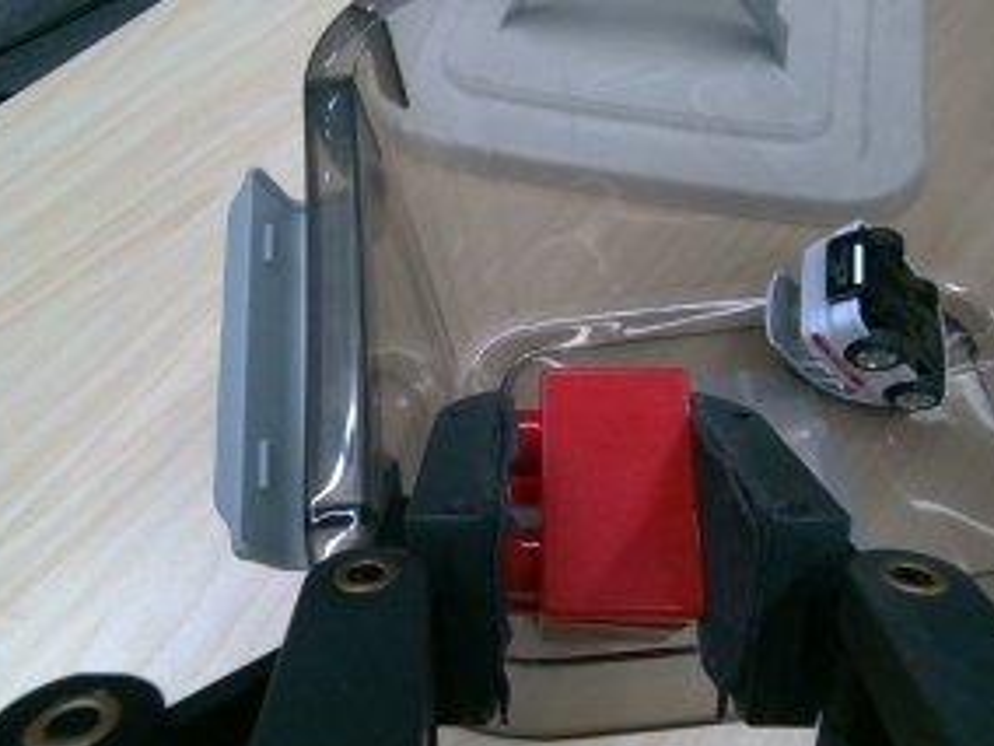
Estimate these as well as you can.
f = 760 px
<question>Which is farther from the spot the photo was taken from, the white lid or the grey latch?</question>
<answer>The white lid</answer>
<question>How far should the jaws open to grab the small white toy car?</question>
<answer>6.0 centimetres</answer>
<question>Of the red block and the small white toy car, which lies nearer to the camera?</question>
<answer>The red block</answer>
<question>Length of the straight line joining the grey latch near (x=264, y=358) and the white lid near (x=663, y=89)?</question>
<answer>23.8 centimetres</answer>
